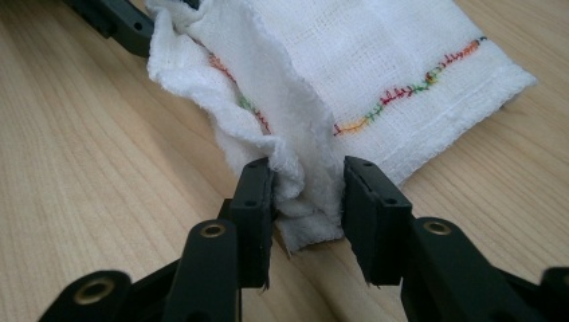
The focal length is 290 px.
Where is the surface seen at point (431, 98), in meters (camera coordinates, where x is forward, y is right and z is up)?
(0.108, 0.055, 0.023)

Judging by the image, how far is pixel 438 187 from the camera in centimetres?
11.9

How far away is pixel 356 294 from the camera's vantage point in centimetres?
9.9

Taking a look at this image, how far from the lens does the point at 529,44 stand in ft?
0.522

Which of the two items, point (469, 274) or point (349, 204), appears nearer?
point (469, 274)

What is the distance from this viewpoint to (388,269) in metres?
0.073

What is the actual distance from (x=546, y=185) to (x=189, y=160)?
0.487 feet

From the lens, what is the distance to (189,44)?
113 millimetres

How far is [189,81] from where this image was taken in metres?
0.096

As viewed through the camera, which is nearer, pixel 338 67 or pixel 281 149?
pixel 281 149

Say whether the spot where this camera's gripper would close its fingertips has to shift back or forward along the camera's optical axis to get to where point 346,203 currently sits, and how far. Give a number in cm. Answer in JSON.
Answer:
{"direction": "back", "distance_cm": 2.5}

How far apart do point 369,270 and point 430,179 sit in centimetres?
6.1

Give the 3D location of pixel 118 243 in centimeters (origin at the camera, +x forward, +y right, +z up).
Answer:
(10.7, -6.1, -3.0)

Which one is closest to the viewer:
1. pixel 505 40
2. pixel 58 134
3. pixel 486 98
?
pixel 486 98

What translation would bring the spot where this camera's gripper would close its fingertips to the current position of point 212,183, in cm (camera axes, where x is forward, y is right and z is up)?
(0.6, -3.8, -0.3)

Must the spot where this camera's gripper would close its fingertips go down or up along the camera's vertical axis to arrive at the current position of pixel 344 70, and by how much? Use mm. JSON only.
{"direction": "up", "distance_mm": 41}

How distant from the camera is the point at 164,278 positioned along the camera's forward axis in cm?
6.2

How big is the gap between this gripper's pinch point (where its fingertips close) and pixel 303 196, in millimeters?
20

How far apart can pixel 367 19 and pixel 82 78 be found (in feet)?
0.451

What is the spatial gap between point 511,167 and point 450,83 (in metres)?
0.048

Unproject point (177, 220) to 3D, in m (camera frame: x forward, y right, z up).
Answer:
(0.111, -0.040, -0.023)

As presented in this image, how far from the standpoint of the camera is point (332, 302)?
9.8 centimetres

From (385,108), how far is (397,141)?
14mm

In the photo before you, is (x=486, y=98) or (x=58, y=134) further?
(x=58, y=134)

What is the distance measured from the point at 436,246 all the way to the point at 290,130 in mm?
50

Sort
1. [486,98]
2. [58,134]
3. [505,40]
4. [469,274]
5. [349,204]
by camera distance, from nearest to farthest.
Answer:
[469,274], [349,204], [486,98], [58,134], [505,40]

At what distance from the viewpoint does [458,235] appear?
0.064 m
